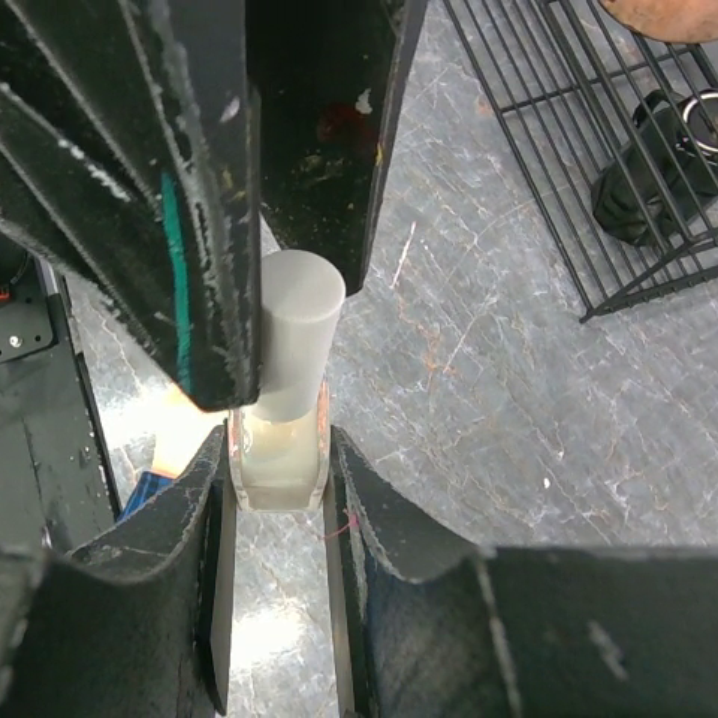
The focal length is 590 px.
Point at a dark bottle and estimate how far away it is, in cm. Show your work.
Pixel: (714, 120)
Edge pixels: (631, 242), (717, 92)
Span in pixels = √((717 - 631)² + (242 - 92)²) = 173 px
Real span ≈ 12.5 cm
Depth = focal length × real span / span in pixels = 590 × 12.5 / 173 = 42.6 cm
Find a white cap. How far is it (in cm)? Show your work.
Pixel: (304, 290)
Edge pixels: (261, 334), (331, 339)
Span in pixels = √((331 - 261)² + (339 - 334)²) = 70 px
Real span ≈ 1.2 cm
Depth = focal length × real span / span in pixels = 590 × 1.2 / 70 = 10.1 cm
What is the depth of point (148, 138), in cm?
6.5
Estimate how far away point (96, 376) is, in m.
0.55
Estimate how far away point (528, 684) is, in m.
0.04
